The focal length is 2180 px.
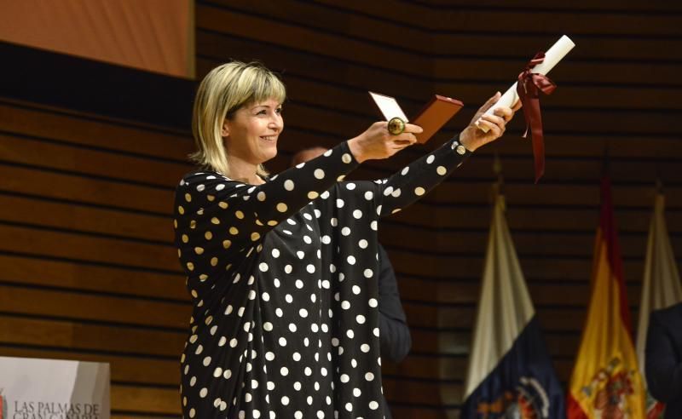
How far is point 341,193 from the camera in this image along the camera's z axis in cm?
479

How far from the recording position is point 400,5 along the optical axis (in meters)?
11.3

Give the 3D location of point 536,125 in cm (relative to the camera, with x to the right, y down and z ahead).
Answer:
(41, -18, 457)

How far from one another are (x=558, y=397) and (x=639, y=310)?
0.73 m

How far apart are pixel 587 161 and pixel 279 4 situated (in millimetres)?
1901

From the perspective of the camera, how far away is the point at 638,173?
1130cm

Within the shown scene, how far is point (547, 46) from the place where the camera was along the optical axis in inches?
446

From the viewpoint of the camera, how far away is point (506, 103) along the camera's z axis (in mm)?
4666

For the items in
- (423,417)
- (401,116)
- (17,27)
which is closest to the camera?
(401,116)

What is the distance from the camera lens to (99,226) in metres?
9.21

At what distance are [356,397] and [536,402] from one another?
18.0 ft

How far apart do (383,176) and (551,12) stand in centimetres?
146

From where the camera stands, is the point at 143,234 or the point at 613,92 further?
the point at 613,92

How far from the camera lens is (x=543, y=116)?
11.4m

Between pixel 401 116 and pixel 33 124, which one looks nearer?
pixel 401 116

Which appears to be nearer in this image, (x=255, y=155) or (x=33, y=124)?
(x=255, y=155)

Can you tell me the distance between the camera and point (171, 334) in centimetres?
952

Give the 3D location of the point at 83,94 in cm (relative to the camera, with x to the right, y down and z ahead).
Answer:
(-105, -47, 888)

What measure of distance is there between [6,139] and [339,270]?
4.30 metres

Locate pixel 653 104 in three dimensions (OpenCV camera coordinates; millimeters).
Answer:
(1631, -550, 11398)

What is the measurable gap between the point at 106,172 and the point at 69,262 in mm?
486

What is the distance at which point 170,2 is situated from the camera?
8.65 metres

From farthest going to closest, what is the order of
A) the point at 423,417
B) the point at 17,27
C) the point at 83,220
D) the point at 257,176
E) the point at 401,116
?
the point at 423,417 → the point at 83,220 → the point at 17,27 → the point at 257,176 → the point at 401,116
